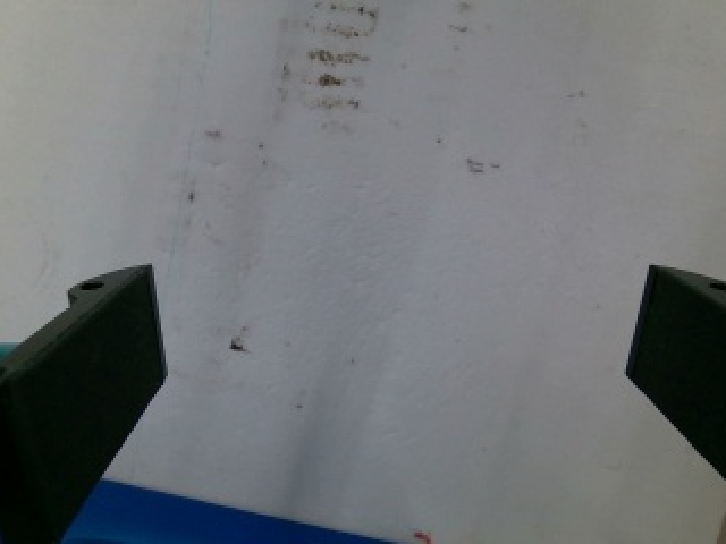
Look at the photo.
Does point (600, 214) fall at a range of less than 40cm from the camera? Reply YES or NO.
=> YES
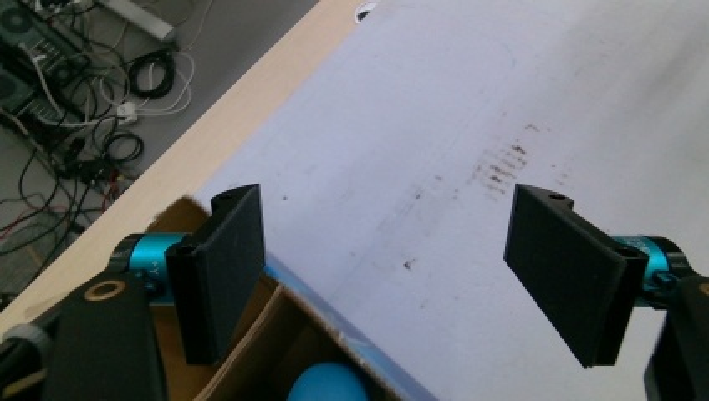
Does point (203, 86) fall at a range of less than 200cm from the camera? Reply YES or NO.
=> YES
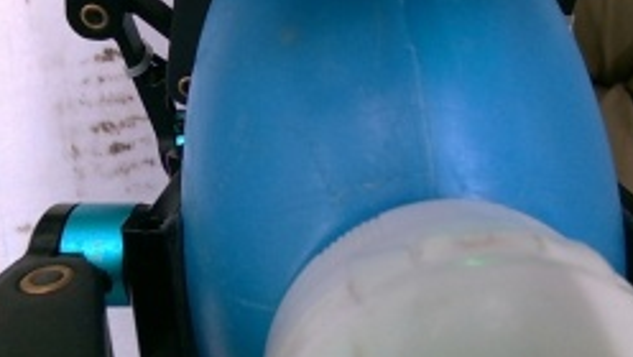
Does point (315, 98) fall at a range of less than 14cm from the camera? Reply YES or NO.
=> YES
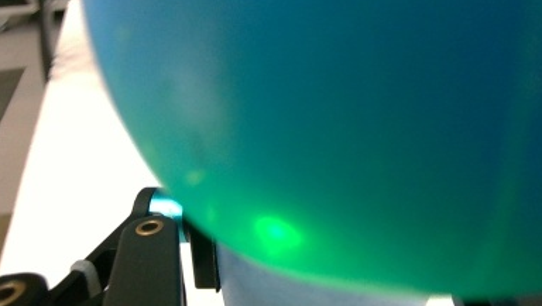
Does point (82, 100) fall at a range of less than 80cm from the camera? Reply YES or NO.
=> YES
